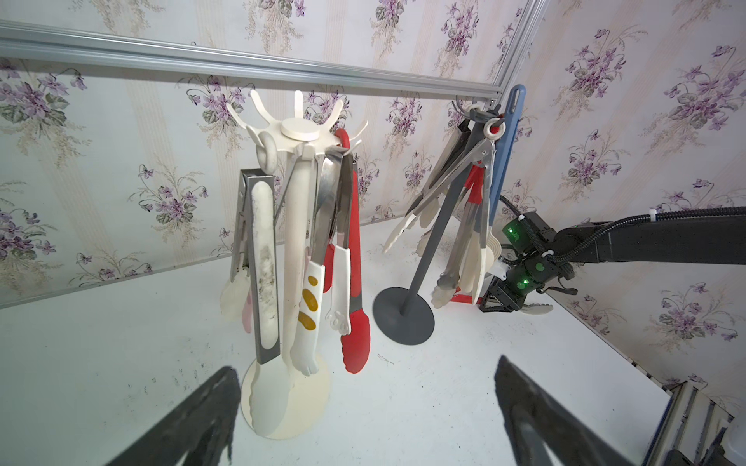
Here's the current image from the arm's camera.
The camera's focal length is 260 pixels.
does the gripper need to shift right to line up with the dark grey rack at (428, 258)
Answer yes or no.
yes
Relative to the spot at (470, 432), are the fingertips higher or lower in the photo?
higher
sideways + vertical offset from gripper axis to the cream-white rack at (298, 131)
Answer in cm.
left 4.7 centimetres, then up 6.4 centimetres
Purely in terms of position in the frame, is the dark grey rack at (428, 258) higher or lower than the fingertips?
higher
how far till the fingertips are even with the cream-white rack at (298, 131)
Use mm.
around 122 millimetres
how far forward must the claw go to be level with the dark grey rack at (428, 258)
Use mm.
around 345 millimetres
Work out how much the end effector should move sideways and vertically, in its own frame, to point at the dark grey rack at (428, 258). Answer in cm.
right 11.0 centimetres, then down 17.4 centimetres
